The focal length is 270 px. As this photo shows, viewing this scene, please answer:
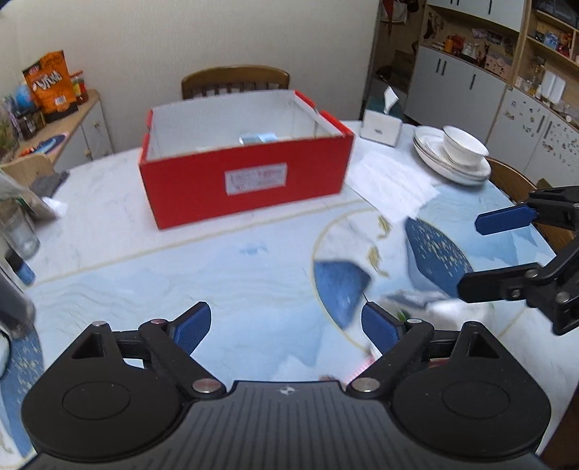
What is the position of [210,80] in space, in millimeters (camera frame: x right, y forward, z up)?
(-311, 947, 663)

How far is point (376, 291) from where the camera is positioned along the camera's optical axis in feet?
0.994

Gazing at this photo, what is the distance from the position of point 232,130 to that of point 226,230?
239 mm

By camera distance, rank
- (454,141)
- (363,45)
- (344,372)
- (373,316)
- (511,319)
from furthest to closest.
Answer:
(363,45) > (454,141) > (511,319) > (344,372) > (373,316)

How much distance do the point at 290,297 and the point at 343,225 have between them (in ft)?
0.462

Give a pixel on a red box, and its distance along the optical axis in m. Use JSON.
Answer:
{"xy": [246, 195], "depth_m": 0.356}

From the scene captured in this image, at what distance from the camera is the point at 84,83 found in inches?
27.14

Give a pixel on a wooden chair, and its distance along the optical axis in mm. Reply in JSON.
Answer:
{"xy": [235, 81], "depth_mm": 987}

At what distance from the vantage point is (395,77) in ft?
7.635

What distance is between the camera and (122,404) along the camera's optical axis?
0.045 m

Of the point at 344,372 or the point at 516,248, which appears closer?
the point at 344,372

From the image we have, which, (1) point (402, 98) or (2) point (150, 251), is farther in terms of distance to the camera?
(1) point (402, 98)

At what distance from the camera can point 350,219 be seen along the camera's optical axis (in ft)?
1.265

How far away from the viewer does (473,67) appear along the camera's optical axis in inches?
56.96

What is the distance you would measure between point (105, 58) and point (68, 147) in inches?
20.08

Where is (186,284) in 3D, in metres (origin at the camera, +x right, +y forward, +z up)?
(-0.113, 0.294, -0.050)

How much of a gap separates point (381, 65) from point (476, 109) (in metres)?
1.322

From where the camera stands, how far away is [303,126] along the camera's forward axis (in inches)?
18.74

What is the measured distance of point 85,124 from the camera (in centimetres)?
65.3
